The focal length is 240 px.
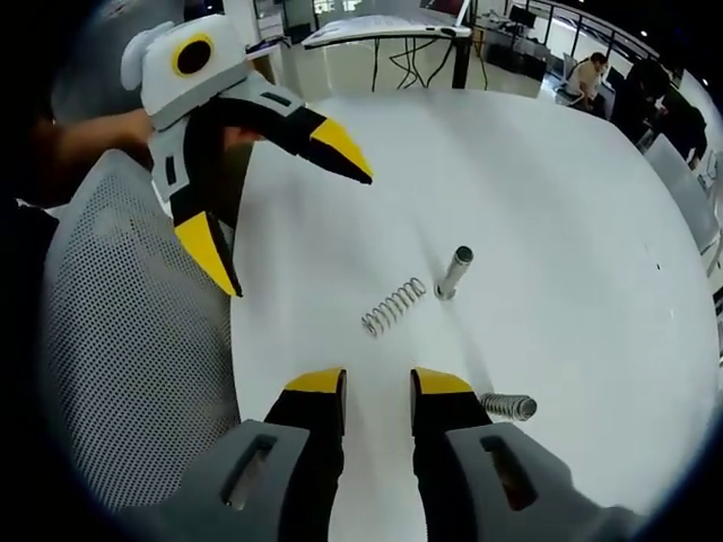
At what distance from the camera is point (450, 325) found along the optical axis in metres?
0.173

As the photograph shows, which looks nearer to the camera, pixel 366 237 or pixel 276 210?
pixel 366 237

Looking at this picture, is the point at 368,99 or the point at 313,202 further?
the point at 368,99

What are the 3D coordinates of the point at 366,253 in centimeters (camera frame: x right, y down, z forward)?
(-0.4, -1.1, 20.7)

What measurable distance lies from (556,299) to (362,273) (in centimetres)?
18.3

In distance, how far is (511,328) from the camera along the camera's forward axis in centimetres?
16.7

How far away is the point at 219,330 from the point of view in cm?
19.3

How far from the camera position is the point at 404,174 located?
0.252 meters

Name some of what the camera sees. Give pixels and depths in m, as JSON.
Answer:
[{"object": "sprung pin", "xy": [513, 403], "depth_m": 0.102}]

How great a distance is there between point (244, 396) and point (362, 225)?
0.607 feet

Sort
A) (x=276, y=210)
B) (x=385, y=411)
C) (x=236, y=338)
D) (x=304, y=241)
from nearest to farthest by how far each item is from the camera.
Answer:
(x=385, y=411) < (x=236, y=338) < (x=304, y=241) < (x=276, y=210)

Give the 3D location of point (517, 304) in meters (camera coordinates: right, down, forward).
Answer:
(0.125, 0.032, 0.175)

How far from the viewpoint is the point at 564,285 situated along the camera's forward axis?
17.9cm

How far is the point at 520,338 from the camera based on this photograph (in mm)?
162

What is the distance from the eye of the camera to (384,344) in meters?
0.169

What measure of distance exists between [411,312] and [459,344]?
0.045 meters

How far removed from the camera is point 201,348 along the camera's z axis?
17.3 cm

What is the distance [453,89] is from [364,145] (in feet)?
0.994
